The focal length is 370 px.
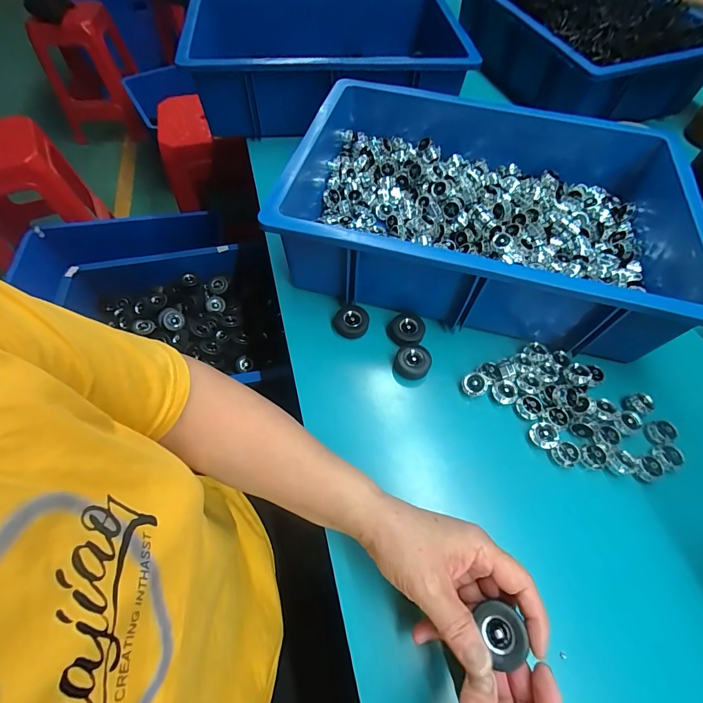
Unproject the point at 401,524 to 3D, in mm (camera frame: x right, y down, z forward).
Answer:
(35, 123, 261)

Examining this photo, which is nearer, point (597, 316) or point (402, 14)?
point (597, 316)

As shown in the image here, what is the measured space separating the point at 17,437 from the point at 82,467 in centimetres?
3.2

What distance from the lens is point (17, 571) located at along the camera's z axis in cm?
14.9

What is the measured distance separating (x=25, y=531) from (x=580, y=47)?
932 mm

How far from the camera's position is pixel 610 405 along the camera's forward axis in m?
0.376

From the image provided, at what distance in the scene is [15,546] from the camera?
0.150 metres

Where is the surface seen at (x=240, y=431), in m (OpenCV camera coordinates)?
(-0.089, 0.064, 0.293)

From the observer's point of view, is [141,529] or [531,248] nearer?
[141,529]

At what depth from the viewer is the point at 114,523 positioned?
0.618 feet

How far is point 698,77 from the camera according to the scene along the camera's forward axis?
686 mm

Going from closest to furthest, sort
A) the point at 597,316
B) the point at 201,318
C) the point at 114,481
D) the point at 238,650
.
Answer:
the point at 114,481, the point at 238,650, the point at 597,316, the point at 201,318

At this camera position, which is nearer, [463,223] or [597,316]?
[597,316]

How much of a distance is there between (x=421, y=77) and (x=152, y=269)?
0.570 meters

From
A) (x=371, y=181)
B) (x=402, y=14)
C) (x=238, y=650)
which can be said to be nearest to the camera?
(x=238, y=650)

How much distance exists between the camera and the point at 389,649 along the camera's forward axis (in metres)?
0.281

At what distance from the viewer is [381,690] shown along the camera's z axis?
0.269m

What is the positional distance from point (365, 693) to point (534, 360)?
1.094 ft

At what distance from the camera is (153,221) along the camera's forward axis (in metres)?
1.220

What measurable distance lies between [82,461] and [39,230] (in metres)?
1.477

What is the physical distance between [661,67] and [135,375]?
0.931 meters

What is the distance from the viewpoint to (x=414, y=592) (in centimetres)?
23.8

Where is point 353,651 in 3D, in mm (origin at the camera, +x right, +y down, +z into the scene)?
(1, 229, 279)
